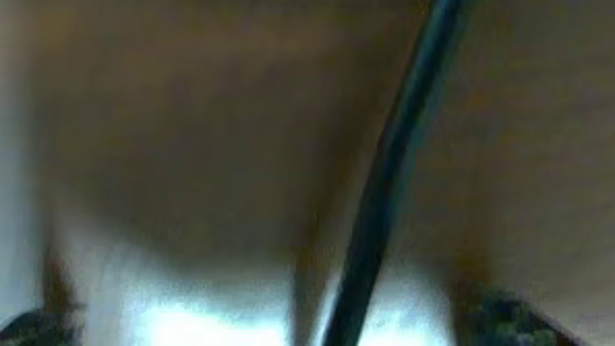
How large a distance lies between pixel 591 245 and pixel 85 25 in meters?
0.07

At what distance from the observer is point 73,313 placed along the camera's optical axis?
9.9cm

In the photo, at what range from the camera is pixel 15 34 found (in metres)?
0.09

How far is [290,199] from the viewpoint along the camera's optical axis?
0.308 ft

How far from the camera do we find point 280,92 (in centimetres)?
8.9

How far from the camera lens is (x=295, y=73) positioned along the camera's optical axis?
8.8 cm

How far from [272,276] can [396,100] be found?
3.1cm

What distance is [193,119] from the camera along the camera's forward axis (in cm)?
9.0

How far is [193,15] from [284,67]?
0.01m

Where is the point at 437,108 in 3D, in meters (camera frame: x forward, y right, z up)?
(0.090, 0.017, 0.009)

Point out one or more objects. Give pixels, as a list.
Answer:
- cable [419,79]

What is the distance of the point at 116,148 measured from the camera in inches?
3.57

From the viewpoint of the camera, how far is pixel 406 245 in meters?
0.10

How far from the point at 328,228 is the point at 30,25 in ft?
0.16

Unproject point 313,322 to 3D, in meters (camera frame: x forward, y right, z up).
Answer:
(0.100, 0.001, -0.021)
